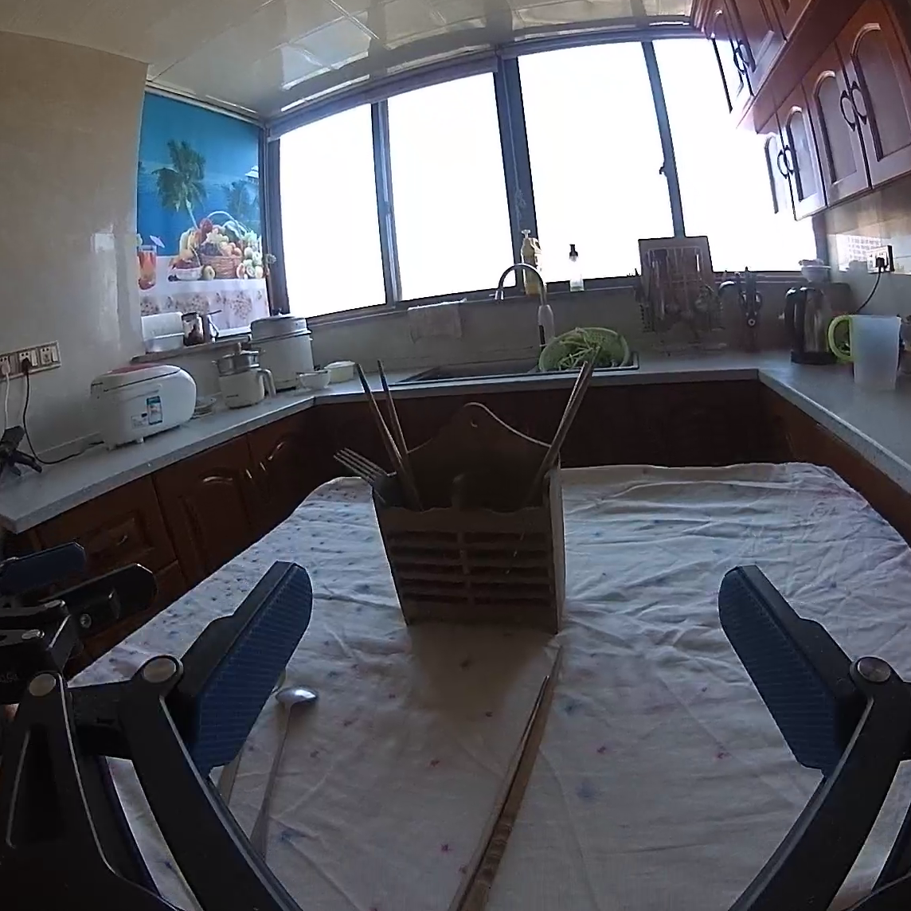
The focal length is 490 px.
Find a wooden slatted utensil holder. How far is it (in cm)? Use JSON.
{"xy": [482, 557], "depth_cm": 38.4}
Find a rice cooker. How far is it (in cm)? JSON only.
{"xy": [136, 403], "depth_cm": 108.9}
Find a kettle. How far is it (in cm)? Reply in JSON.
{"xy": [809, 313], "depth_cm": 121.4}
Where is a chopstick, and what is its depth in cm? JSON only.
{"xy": [579, 396], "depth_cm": 39.4}
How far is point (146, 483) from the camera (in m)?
0.927
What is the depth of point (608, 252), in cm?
195.7
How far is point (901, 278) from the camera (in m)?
1.129
